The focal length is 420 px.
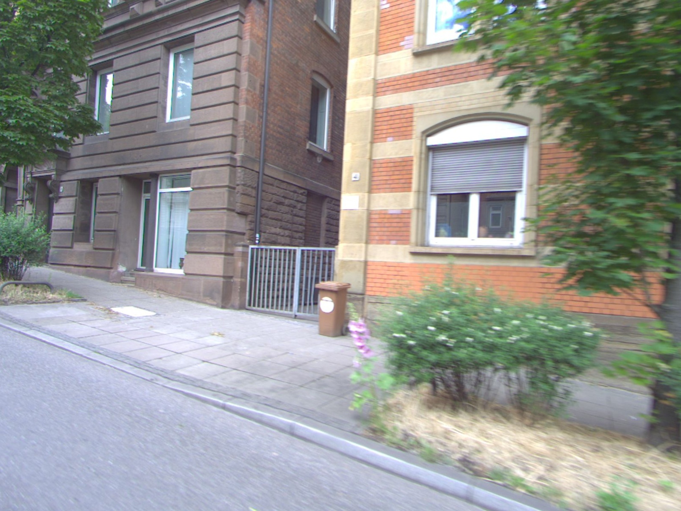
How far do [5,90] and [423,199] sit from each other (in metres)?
8.26

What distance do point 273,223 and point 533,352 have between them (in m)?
8.32

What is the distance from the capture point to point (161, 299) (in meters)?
9.94

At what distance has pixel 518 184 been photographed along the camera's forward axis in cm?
670

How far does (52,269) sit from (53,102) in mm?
5937

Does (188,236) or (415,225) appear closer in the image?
(415,225)

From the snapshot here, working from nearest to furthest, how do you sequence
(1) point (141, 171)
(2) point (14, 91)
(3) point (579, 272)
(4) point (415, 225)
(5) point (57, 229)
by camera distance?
1. (3) point (579, 272)
2. (4) point (415, 225)
3. (2) point (14, 91)
4. (1) point (141, 171)
5. (5) point (57, 229)

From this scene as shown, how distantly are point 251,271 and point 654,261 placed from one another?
814 centimetres

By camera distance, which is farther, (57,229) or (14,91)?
(57,229)

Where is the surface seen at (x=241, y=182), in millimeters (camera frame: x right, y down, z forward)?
(-2230, -1604, 9811)

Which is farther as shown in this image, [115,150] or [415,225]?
[115,150]

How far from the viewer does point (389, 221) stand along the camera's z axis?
7651 millimetres

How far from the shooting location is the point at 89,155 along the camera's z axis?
1286 cm

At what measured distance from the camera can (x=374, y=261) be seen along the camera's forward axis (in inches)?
307

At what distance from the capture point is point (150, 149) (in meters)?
11.4

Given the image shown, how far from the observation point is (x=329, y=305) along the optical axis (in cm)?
735

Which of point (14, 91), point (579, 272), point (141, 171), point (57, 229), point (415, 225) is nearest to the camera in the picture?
point (579, 272)

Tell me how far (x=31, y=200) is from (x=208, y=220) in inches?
318

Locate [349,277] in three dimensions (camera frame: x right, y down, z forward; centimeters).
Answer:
(17, 40, 795)

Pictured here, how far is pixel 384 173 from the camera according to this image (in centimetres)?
776

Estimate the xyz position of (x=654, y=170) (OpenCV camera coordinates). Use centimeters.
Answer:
(242, -63, 310)

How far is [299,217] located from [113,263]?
515 centimetres

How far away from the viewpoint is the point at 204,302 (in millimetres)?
9740
